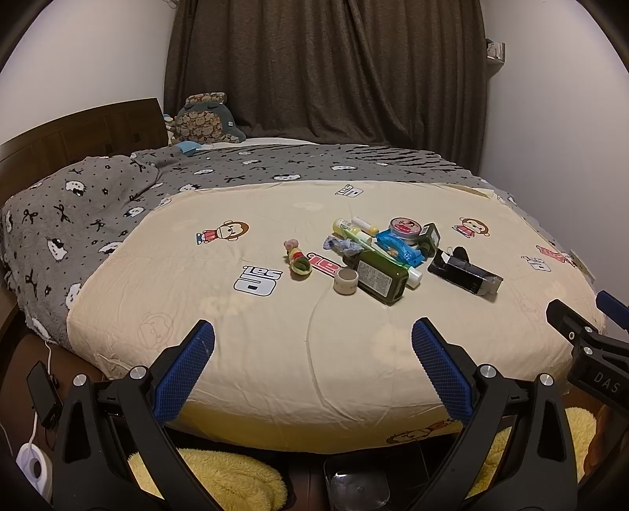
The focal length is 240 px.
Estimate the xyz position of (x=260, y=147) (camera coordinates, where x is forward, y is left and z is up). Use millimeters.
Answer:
(1340, 325, 636)

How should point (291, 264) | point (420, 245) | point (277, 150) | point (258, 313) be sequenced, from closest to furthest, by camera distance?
point (258, 313), point (291, 264), point (420, 245), point (277, 150)

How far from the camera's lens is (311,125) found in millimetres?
1537

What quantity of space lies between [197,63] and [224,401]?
2.103 metres

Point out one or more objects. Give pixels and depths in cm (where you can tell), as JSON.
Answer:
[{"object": "grey patterned blanket", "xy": [118, 204], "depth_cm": 65.5}, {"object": "clear liner", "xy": [358, 488]}, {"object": "tape roll", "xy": [345, 281], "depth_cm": 33.2}, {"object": "plush toy", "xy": [203, 121], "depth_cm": 141.2}, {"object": "cream bed cover", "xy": [275, 353], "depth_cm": 26.5}, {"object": "blue packet", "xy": [399, 248], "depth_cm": 40.5}]

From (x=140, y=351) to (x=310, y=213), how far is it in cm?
45.0

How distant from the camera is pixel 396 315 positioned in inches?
11.99

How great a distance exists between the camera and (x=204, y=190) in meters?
0.702

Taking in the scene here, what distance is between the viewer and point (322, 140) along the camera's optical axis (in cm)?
152.4

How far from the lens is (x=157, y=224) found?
1.774ft

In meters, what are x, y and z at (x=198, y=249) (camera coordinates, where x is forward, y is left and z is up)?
(0.443, 0.230, 0.007)

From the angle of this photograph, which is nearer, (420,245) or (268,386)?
(268,386)

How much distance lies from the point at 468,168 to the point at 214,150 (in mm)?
1940

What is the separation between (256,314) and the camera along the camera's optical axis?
1.018ft

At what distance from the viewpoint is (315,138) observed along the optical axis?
1543mm

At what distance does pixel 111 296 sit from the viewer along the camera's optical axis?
0.316 meters

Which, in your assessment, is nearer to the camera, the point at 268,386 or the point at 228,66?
the point at 268,386

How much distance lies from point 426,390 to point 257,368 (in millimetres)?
202
